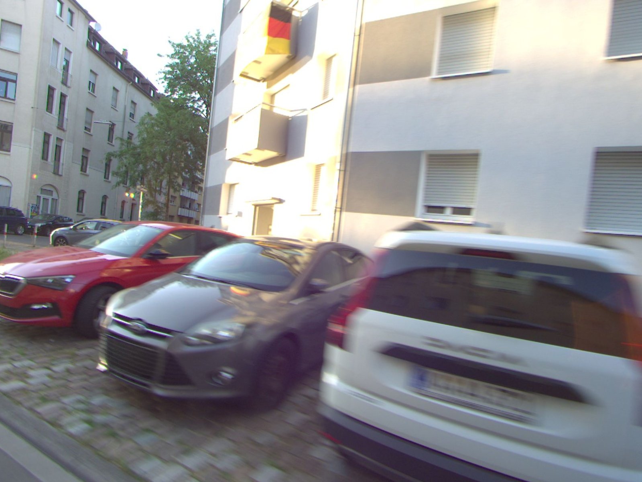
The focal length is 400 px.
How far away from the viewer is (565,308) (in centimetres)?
184

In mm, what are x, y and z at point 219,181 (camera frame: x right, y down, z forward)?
(-4524, -2546, 17350)

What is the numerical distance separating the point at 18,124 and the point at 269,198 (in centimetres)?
2573

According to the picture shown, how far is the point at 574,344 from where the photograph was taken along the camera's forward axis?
225cm

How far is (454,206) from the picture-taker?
819 centimetres

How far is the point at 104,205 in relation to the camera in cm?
3867

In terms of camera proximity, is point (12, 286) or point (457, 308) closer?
point (457, 308)

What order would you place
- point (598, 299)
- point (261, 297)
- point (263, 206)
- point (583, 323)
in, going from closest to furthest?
point (598, 299) < point (583, 323) < point (261, 297) < point (263, 206)

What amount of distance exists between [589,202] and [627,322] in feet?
21.0

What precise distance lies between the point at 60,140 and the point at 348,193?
104 ft

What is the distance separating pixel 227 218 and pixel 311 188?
239 inches

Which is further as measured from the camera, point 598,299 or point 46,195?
point 46,195

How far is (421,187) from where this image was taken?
27.5 feet

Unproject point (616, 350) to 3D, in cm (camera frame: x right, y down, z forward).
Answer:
(124, 44, 173)

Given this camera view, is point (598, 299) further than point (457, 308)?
No

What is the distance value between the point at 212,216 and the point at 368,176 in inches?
427

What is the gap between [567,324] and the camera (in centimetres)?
215

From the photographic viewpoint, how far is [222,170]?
16990mm

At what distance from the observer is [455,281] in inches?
80.9

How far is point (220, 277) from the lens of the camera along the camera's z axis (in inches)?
163

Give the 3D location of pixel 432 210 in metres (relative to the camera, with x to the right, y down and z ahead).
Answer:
(2.37, -0.63, 8.67)

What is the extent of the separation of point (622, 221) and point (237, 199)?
41.1ft

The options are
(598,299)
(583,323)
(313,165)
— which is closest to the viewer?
(598,299)
